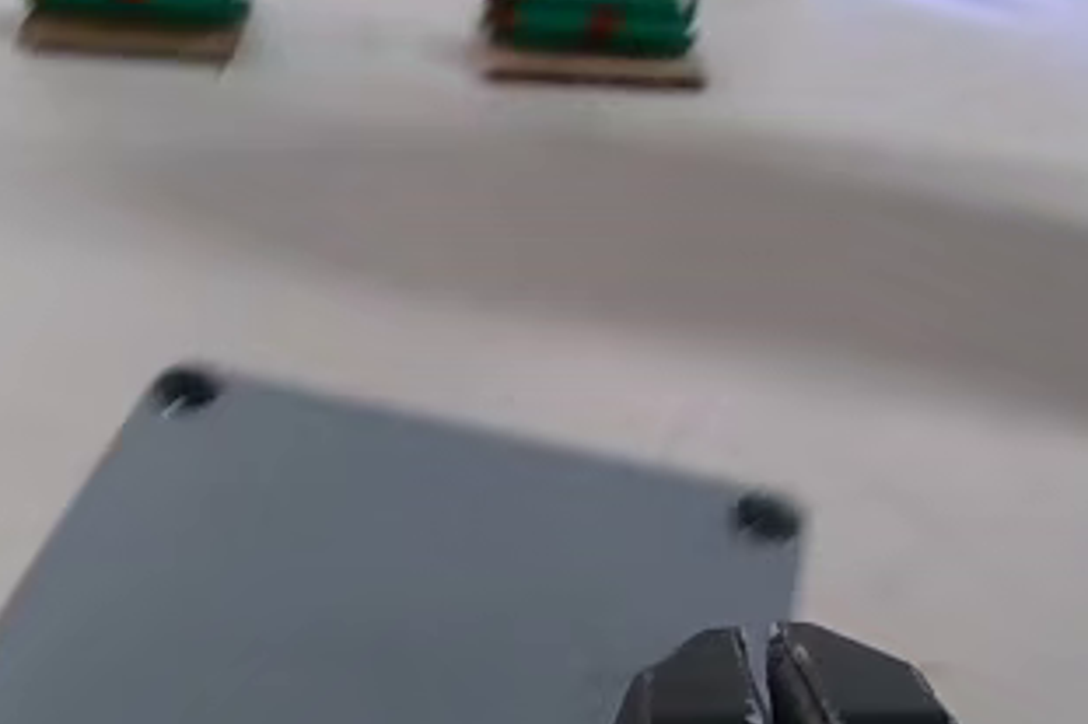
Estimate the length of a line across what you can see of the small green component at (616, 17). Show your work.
Real size ≈ 4.7 cm
Edge pixels: (484, 8), (693, 23)
Size in pixels = √((693 - 484)² + (23 - 8)²) = 210 px
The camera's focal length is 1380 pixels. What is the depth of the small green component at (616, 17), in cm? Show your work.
Depth = focal length × real size / size in pixels = 1380 × 4.7 / 210 = 30.9 cm
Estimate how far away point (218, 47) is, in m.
0.29
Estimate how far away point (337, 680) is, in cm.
13.2
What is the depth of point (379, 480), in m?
0.15
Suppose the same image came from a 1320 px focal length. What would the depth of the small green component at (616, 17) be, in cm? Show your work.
Depth = focal length × real size / size in pixels = 1320 × 4.7 / 210 = 29.5 cm
